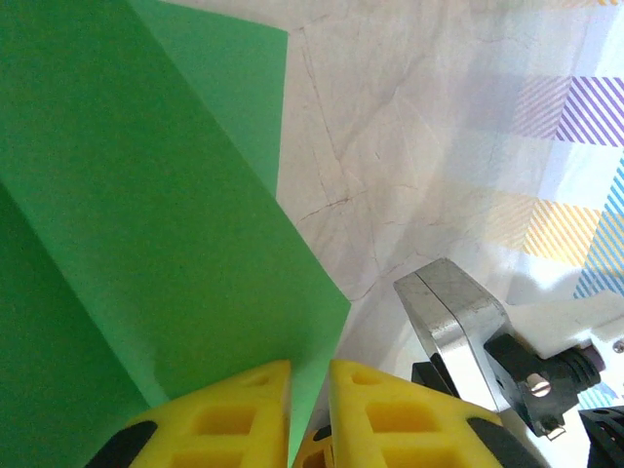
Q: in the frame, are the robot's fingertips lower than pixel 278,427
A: No.
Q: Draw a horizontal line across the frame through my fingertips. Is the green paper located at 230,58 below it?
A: No.
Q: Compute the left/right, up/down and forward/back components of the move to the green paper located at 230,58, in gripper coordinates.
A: Go 16 mm left, 71 mm up and 15 mm forward.
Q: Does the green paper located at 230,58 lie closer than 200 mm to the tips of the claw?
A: yes
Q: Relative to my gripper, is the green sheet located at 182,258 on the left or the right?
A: I'm going with left.
